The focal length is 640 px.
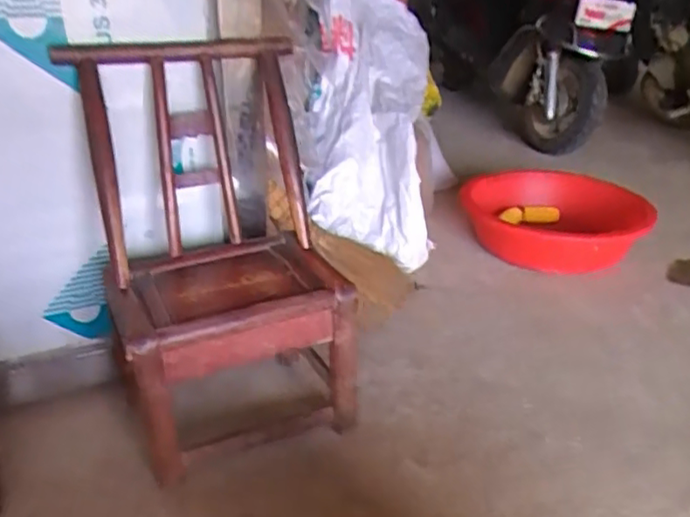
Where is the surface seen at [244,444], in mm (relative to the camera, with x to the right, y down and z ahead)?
(-173, 318, 1098)

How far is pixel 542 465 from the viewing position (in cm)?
111.4

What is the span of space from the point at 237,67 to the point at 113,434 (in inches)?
25.99

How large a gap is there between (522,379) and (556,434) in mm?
148

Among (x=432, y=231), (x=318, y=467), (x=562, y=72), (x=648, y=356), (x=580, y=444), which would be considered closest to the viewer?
(x=318, y=467)

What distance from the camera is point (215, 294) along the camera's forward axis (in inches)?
40.57

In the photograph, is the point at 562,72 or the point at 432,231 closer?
the point at 432,231

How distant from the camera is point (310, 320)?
1.027m

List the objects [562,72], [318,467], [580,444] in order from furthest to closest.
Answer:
[562,72] → [580,444] → [318,467]

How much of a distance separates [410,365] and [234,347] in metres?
0.508

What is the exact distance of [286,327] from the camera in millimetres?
1001

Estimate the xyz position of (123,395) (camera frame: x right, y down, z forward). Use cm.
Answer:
(-43.9, 27.1, 127.2)

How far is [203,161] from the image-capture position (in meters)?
1.118

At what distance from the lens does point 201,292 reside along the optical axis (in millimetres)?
1029

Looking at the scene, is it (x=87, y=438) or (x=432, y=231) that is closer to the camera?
(x=87, y=438)

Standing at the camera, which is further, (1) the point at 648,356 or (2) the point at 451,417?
(1) the point at 648,356

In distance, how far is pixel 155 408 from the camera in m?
0.932

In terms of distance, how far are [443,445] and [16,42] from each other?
92.6cm

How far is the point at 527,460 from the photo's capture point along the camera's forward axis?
3.611 feet

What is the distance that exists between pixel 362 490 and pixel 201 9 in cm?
81.8

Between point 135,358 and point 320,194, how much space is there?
785mm

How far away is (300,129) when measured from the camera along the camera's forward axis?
147.1cm

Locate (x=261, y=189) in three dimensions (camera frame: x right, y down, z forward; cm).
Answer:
(-17.5, -14.4, 134.8)
